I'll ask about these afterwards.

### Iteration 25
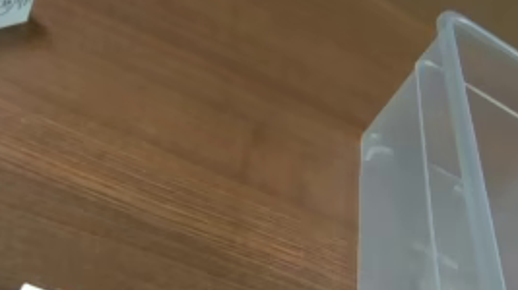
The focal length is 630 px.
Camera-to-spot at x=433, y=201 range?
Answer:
approximately 29.0 cm
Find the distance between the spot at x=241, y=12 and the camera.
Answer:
approximately 46.7 cm
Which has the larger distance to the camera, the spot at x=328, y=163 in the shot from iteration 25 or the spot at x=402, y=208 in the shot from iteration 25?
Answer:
the spot at x=328, y=163 in the shot from iteration 25

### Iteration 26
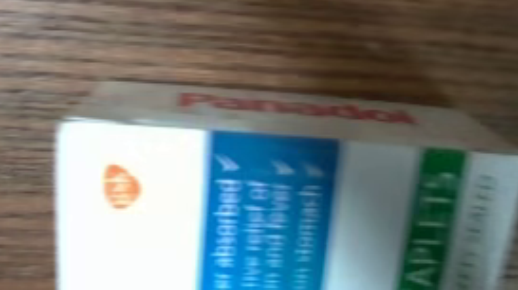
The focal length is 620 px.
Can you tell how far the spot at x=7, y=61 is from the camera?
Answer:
approximately 8.4 cm
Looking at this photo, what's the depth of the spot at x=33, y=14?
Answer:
approximately 8.2 cm
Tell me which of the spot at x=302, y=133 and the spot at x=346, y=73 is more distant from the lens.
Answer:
the spot at x=346, y=73
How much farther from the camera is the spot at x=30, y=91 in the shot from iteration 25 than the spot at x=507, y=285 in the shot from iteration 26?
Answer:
21.4 cm
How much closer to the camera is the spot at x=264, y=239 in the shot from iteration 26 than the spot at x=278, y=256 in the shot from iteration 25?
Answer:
25.1 cm
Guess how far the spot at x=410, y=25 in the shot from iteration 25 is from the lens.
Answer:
approximately 61.4 cm
